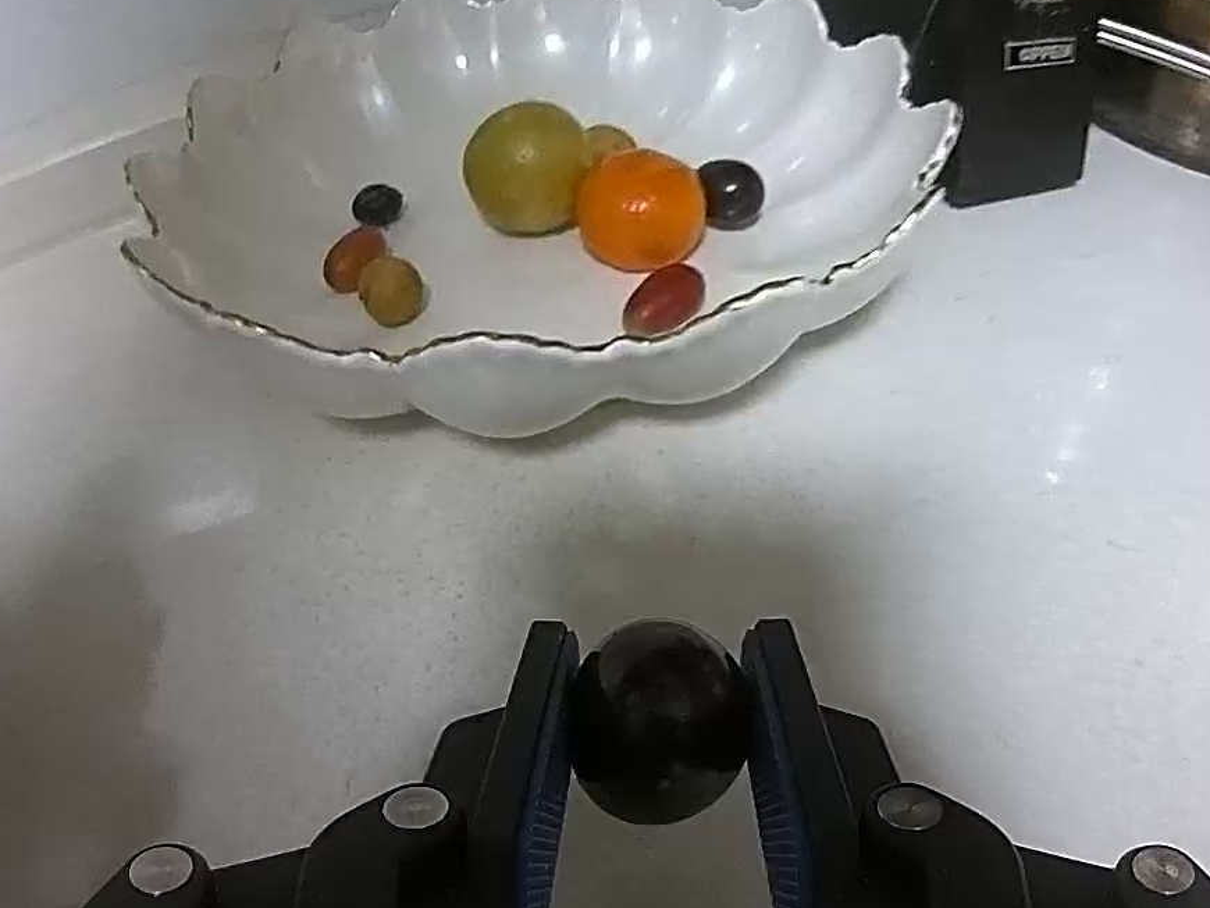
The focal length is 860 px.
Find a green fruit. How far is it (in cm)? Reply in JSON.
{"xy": [525, 161], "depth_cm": 29.0}
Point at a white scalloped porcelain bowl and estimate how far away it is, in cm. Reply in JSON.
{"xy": [518, 344], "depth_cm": 17.6}
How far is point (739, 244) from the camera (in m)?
0.306
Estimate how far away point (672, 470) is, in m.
0.245
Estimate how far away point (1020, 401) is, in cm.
26.3
